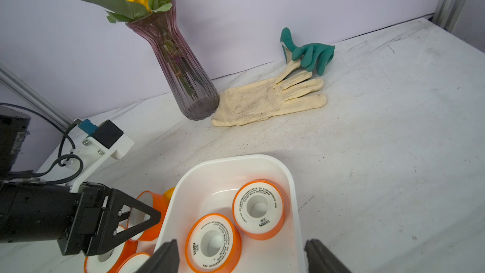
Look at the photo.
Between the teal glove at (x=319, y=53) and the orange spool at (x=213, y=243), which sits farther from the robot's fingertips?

the teal glove

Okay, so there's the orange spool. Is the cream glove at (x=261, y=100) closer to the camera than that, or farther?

farther

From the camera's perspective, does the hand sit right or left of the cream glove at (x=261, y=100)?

left

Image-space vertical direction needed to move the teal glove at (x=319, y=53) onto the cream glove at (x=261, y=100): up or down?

down

